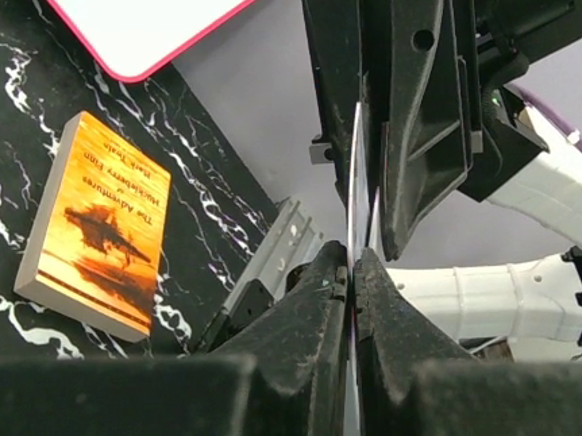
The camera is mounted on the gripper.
The camera's distance to the point at (571, 273) comes out to 0.48m.
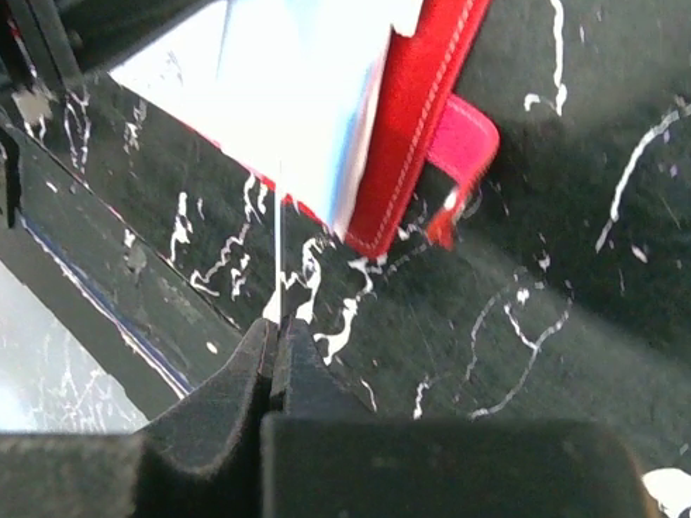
The camera's distance to the point at (574, 189) comes out to 0.17m.
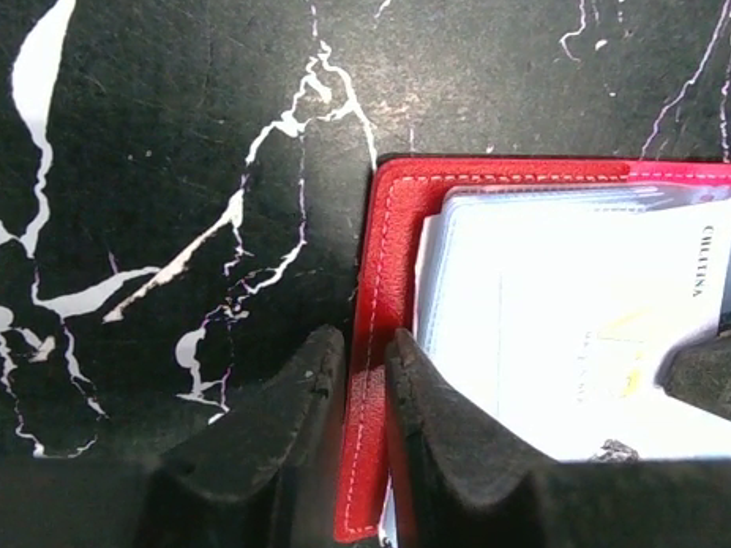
The camera's distance to the point at (291, 351) comes out to 0.15m.
